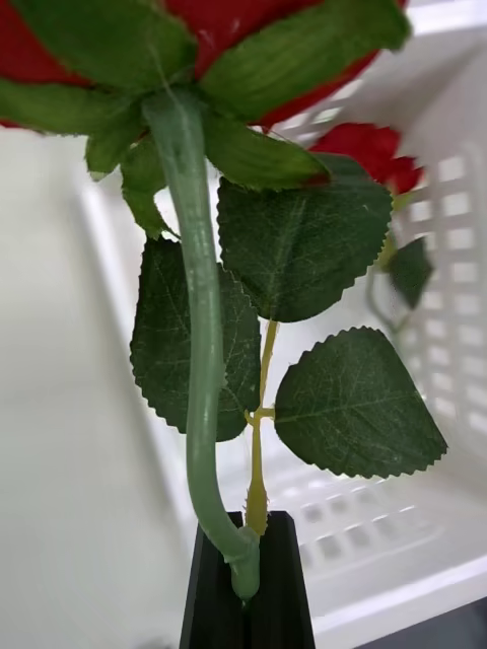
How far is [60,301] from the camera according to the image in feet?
1.045

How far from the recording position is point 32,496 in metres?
0.341

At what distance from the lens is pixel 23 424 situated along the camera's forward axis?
330mm

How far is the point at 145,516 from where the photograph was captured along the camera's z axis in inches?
14.22

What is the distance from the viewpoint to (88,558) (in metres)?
0.359

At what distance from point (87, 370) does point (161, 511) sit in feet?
0.483

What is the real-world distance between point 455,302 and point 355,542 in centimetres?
21.2

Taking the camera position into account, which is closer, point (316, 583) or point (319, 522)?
point (316, 583)

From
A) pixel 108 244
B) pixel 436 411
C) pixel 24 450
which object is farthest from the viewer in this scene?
pixel 436 411

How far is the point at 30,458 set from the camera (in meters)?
0.336

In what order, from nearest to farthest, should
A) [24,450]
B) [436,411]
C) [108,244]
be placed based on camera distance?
[108,244]
[24,450]
[436,411]

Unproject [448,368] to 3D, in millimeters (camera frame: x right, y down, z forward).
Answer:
(184, 37, 345)

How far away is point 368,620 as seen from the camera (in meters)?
0.420

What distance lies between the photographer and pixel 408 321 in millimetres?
370

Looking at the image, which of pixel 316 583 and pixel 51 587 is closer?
pixel 316 583

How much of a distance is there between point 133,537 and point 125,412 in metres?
0.122

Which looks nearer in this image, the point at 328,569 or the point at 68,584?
the point at 328,569

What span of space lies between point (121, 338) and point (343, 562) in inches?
9.97

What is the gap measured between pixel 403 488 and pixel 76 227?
364mm

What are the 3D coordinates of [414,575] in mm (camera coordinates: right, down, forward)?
(131, 186, 293)

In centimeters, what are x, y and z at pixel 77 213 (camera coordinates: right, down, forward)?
(-12.5, -8.8, 30.9)

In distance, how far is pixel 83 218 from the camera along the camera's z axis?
0.311 meters

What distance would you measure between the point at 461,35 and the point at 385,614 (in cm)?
51.6
